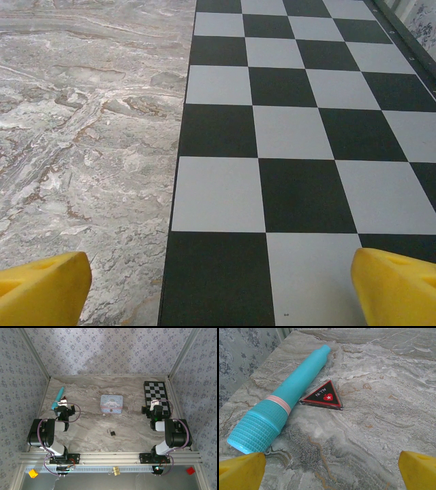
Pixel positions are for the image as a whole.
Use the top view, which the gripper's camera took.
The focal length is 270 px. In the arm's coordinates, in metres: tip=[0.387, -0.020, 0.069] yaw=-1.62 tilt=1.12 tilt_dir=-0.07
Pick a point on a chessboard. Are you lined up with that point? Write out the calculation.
Chessboard: at (221, 291)
Where the gripper would land, going straight down: (220, 273)
Offset right in the image ≈ 0.000 m
Offset up in the image ≈ -0.006 m
Image right, in the arm's axes = (cos(yaw), sin(yaw)) = (cos(-1.62), sin(-1.62)) = (-0.049, -0.999)
Image up, in the arm's axes = (-sin(yaw), cos(yaw)) = (0.999, -0.049)
Move = offset right * image right + offset up * image up = 0.000 * (-0.049, -0.999) + (-0.006) * (0.999, -0.049) = (-0.006, 0.000) m
Target = tip + move = (0.387, -0.020) + (-0.006, 0.000) = (0.381, -0.020) m
Distance to move = sqrt((-0.006)^2 + 0.000^2) = 0.006 m
Lined up (within 0.02 m)? 0.006 < 0.02, so yes
